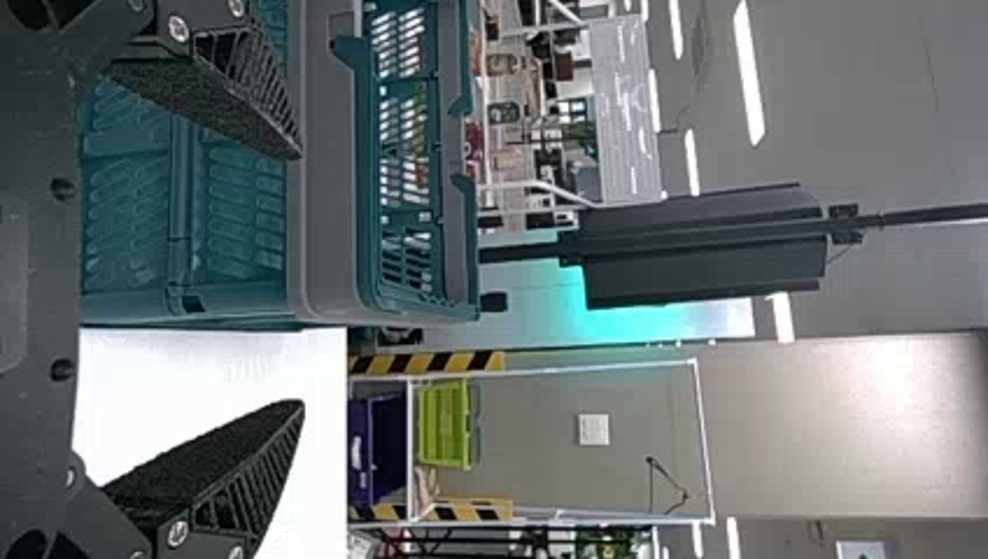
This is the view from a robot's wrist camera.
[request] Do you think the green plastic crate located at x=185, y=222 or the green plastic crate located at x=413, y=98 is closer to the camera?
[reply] The green plastic crate located at x=185, y=222.
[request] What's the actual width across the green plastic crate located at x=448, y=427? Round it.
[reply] About 24 centimeters, judging by the image.
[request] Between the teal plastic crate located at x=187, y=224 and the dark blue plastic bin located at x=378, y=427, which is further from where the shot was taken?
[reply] The dark blue plastic bin, by depth.
